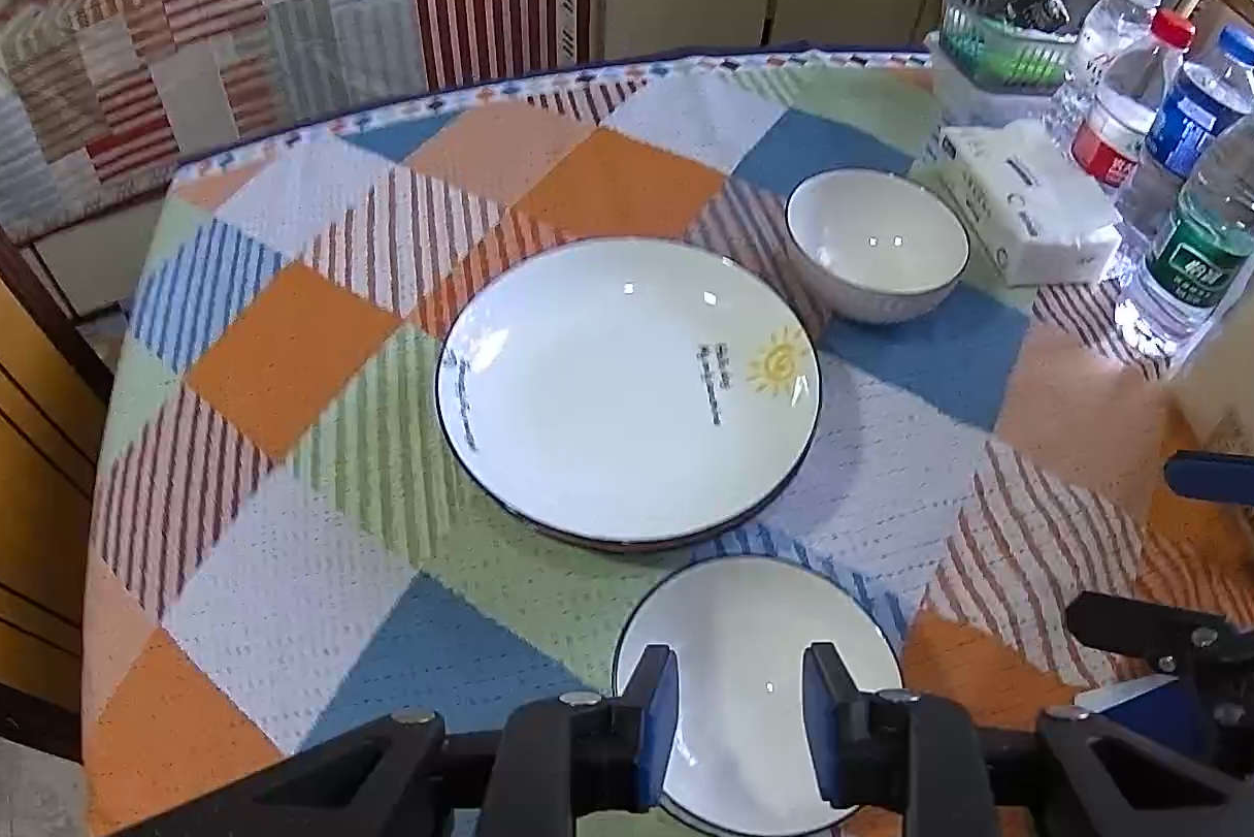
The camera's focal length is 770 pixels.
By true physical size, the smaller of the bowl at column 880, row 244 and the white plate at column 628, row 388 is the bowl.
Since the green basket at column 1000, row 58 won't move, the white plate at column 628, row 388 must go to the right in the image to meet it.
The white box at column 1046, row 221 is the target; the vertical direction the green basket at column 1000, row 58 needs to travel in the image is down.
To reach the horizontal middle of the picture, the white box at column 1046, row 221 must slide left.
